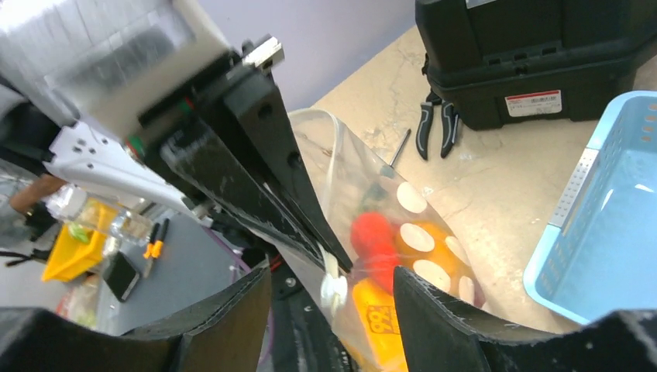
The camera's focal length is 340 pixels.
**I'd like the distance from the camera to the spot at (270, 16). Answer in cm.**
Approx. 58.6 cm.

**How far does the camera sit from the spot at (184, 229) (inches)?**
Approx. 29.4 in.

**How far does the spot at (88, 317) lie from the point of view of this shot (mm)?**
Approx. 964 mm.

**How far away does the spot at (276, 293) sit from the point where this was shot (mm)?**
Approx. 512 mm.

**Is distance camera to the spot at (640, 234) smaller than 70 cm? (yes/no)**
Yes.

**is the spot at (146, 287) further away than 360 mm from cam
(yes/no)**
Yes.

